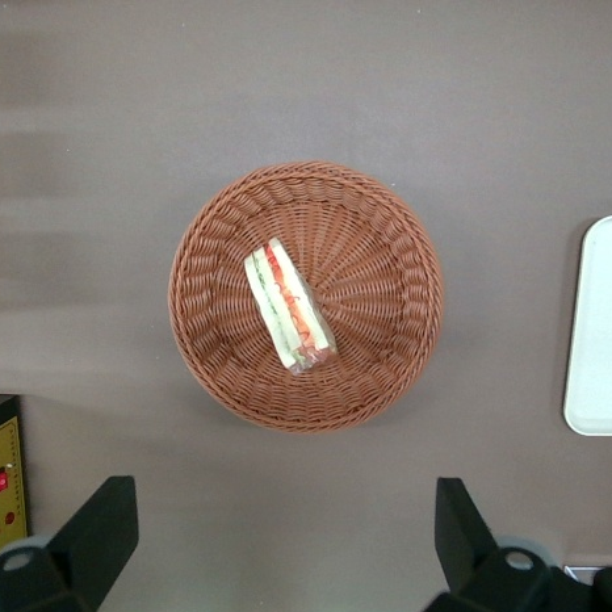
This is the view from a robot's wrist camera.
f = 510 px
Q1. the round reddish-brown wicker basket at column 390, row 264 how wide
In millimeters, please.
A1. 292

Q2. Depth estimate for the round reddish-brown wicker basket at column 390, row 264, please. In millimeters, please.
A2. 580

